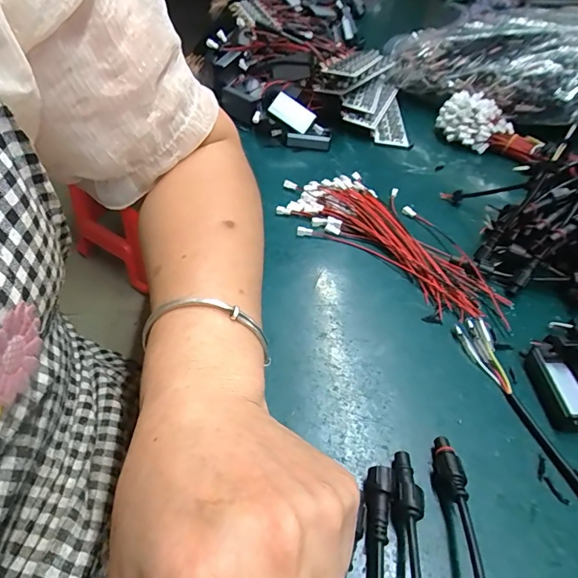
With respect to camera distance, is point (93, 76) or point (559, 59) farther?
point (559, 59)

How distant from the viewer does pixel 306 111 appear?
0.47 metres

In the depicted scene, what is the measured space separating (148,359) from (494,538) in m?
0.18

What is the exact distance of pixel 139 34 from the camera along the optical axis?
8.35 inches

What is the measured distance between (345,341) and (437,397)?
66 mm

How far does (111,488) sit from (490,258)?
1.012 ft

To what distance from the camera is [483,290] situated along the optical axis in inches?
12.24

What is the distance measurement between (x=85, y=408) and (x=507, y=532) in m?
0.24

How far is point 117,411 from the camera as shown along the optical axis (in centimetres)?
26.3

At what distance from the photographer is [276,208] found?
0.37 metres

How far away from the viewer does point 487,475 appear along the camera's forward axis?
212mm

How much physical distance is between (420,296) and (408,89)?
16.74 inches

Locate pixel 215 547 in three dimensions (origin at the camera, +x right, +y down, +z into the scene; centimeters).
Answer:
(-1.9, 6.8, 10.8)

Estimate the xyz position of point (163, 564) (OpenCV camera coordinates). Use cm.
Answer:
(-3.3, 7.3, 10.9)

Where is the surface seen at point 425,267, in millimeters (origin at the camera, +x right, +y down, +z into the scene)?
(105, -16, 318)

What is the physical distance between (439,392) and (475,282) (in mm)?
109

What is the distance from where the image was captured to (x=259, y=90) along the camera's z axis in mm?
537

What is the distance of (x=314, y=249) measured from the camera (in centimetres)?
34.4

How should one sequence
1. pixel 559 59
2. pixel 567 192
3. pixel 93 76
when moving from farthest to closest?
pixel 559 59 → pixel 567 192 → pixel 93 76

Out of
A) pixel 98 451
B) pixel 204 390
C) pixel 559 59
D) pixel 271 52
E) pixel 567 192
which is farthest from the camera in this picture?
pixel 271 52

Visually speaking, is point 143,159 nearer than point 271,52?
Yes

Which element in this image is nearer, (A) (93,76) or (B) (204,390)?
(B) (204,390)

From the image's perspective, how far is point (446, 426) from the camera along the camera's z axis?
9.23 inches
